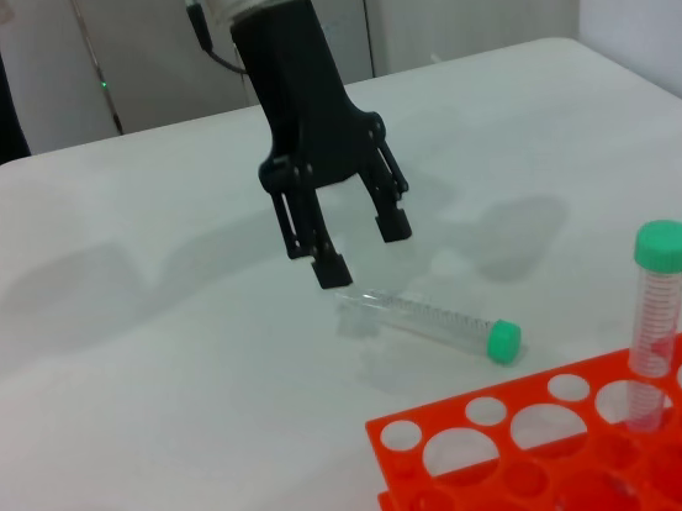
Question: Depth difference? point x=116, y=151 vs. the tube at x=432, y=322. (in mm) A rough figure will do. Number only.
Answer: 259

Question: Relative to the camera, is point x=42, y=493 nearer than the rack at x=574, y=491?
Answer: no

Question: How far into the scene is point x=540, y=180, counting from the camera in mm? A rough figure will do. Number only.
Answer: 578

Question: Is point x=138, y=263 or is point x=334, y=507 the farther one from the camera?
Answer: point x=138, y=263

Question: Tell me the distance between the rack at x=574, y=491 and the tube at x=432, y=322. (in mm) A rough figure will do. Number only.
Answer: 191

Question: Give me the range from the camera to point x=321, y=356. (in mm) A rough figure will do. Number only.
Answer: 445

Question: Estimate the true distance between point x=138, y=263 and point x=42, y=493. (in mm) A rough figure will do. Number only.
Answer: 202

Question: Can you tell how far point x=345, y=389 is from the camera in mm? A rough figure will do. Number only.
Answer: 419

